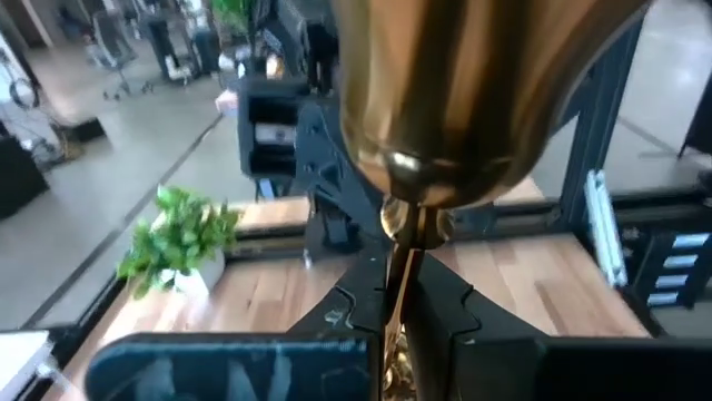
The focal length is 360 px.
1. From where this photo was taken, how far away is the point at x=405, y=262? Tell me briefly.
The point at x=405, y=262 sits 86 millimetres from the camera.
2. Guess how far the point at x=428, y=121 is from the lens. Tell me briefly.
The camera depth at the point at x=428, y=121 is 62 millimetres.
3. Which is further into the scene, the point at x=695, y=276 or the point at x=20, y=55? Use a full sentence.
Of the point at x=695, y=276 and the point at x=20, y=55, the one with the larger depth is the point at x=20, y=55.
